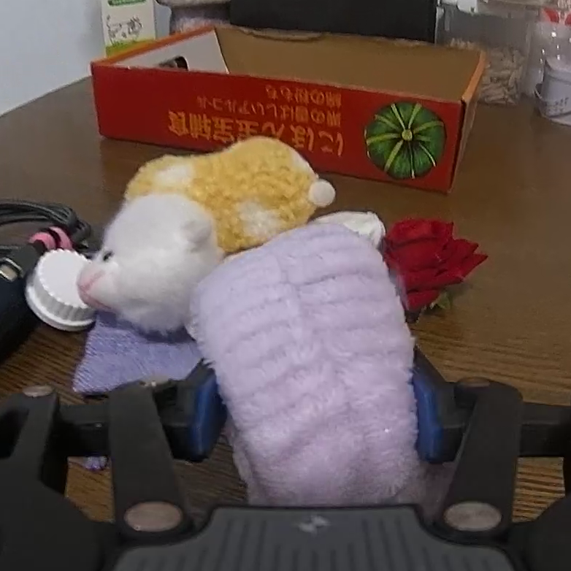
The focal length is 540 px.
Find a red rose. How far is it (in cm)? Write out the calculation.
Position in the image: (429, 261)
Opposite edges: (398, 222), (449, 286)
Size in the image = sqrt((449 - 398)^2 + (286 - 222)^2) = 82 px
Actual size ≈ 4.2 cm
Depth = focal length * actual size / size in the image = 540 * 4.2 / 82 = 27.7 cm
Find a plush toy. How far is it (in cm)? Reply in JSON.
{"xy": [190, 212], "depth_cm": 22.8}
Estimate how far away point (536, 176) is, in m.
0.430
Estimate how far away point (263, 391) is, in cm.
10.9
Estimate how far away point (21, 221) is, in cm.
33.3
